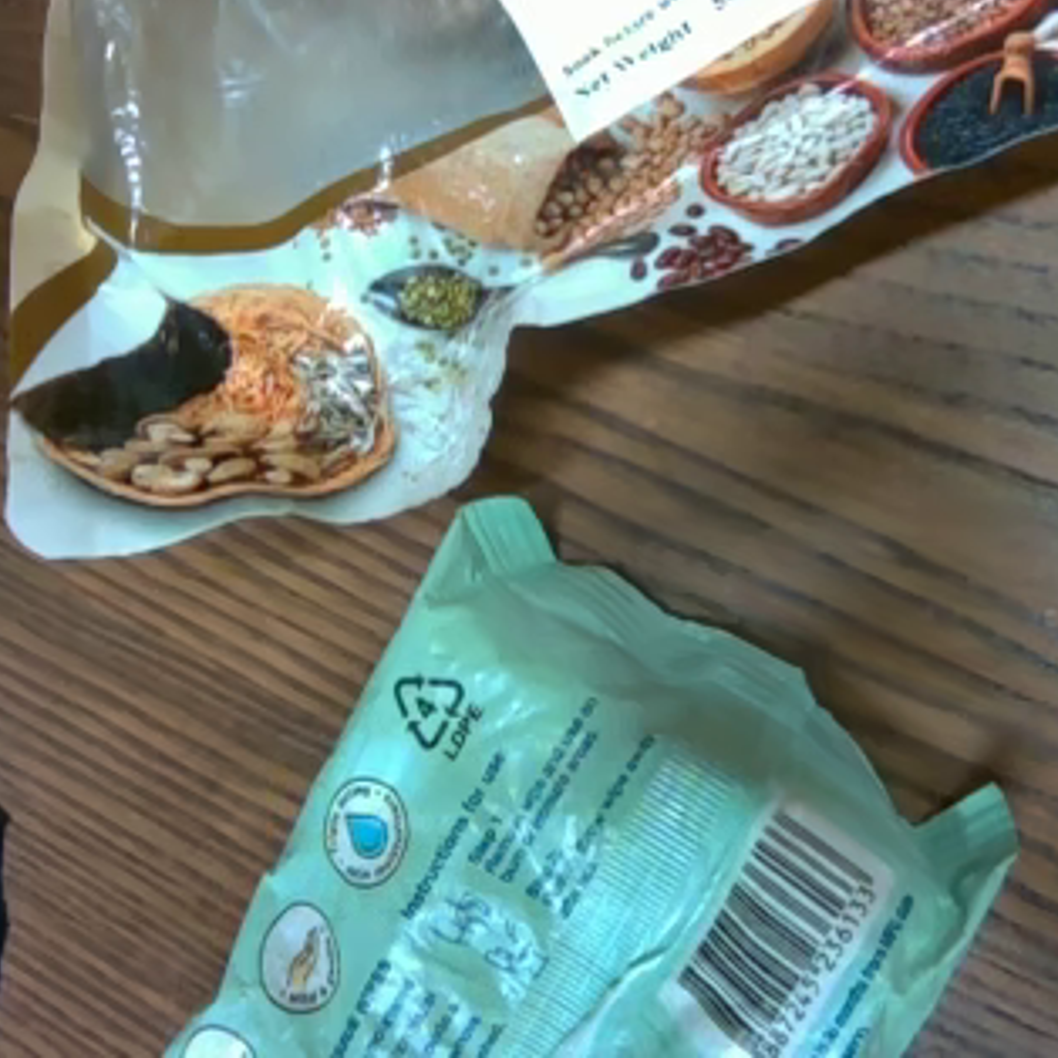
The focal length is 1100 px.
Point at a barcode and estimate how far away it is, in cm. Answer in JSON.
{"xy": [780, 938], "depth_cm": 11.9}
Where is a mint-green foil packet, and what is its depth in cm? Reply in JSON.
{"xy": [608, 867], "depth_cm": 12.6}
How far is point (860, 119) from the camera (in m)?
0.116
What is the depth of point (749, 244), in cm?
11.4
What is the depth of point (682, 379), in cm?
15.1
